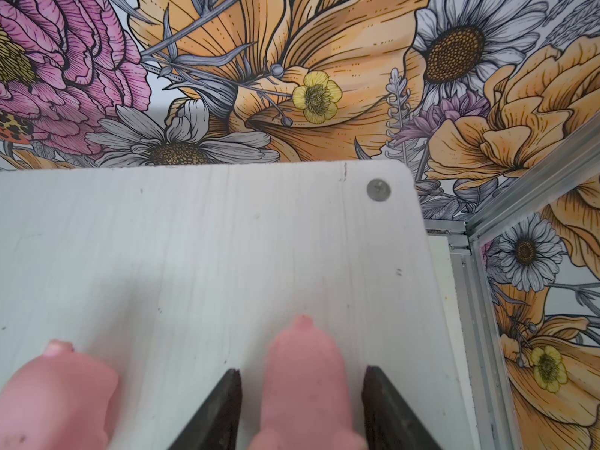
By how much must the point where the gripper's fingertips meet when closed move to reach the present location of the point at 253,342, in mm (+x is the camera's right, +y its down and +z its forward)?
(-20, -9, 13)

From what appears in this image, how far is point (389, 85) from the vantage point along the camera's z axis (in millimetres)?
292

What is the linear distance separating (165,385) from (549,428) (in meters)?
0.535

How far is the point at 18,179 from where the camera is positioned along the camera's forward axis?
146mm

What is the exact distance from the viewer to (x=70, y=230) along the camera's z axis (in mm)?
130

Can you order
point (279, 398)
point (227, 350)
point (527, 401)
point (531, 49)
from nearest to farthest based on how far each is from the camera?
point (279, 398) → point (227, 350) → point (531, 49) → point (527, 401)

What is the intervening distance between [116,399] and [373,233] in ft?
0.417

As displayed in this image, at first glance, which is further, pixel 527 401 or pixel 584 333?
pixel 527 401

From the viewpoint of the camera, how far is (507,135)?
1.108 feet

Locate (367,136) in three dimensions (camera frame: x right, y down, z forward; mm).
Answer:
(95, -115, 358)

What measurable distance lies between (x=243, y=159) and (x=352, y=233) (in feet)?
1.093

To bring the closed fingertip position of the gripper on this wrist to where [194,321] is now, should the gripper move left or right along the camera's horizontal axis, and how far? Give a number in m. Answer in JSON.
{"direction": "left", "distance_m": 0.046}

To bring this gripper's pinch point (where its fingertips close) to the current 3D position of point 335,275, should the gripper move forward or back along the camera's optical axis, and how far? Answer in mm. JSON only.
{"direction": "forward", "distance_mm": 24}

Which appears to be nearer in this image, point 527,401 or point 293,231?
point 293,231

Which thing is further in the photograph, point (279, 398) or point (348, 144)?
point (348, 144)

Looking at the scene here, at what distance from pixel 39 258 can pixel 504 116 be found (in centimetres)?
44.7

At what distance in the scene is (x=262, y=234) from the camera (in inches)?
4.94

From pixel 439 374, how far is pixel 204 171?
0.474 ft

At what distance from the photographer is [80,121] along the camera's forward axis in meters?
0.376

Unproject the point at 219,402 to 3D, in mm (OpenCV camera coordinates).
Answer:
(-24, 49, 73)

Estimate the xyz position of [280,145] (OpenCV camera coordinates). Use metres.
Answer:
(-0.030, -0.110, 0.384)

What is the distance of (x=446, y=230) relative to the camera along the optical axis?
20.45 inches

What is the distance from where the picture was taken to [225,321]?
0.355ft

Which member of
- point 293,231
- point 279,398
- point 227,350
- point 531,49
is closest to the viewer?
point 279,398

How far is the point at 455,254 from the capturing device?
0.497 metres

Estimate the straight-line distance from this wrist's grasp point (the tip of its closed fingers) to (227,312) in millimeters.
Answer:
41

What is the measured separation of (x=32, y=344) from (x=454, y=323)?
51.5 centimetres
